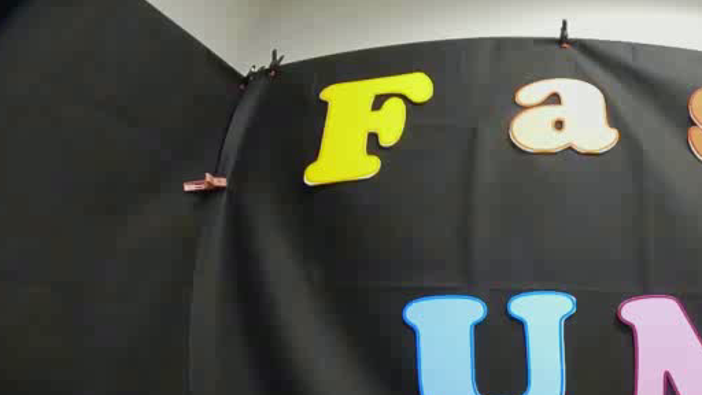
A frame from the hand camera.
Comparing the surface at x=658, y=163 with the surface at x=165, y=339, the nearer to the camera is the surface at x=658, y=163.
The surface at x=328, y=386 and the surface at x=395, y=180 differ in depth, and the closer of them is the surface at x=328, y=386.
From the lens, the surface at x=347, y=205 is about 97.3 cm away.
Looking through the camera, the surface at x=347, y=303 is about 88.3 cm away.
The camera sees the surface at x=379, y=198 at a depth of 95.1 cm.
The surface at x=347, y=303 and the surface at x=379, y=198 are 25.8 cm apart.
